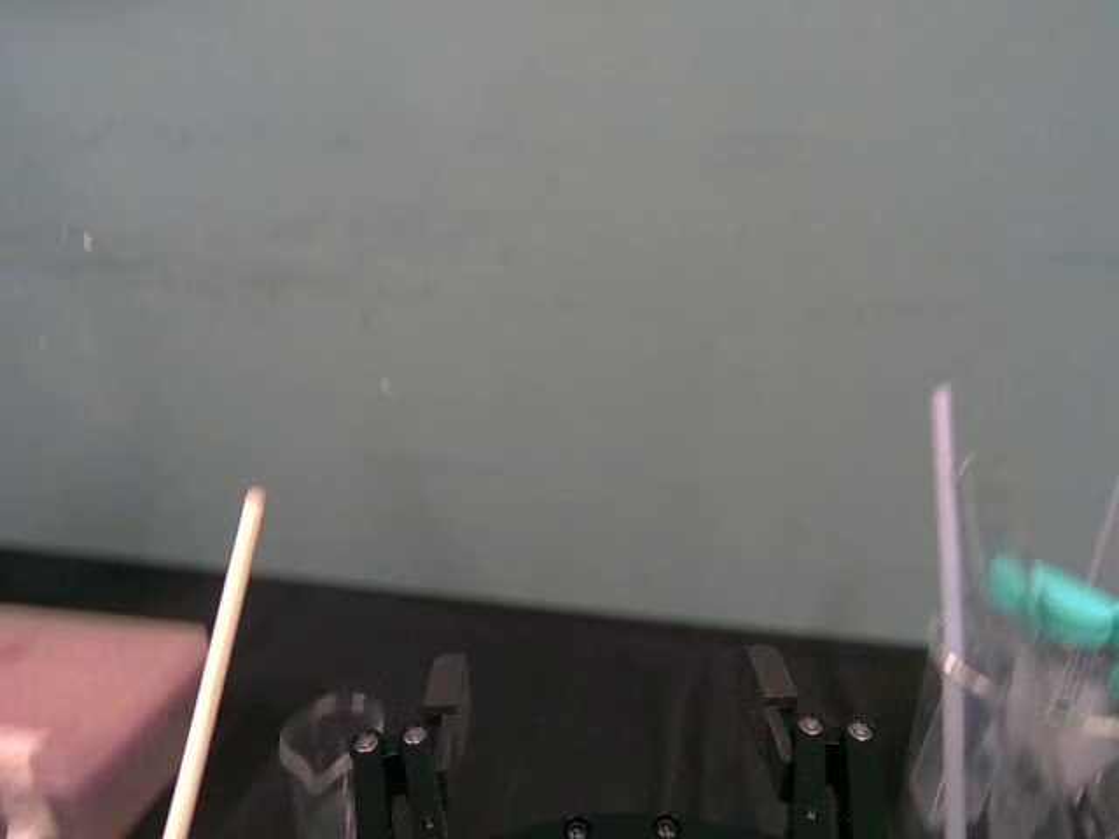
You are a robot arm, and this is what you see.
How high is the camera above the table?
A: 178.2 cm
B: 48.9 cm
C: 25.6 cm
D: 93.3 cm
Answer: C
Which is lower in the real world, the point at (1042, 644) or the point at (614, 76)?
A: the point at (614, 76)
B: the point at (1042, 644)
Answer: B
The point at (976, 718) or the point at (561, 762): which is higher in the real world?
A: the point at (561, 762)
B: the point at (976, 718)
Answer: B
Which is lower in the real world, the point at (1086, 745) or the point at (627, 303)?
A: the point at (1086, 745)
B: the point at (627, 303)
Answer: A
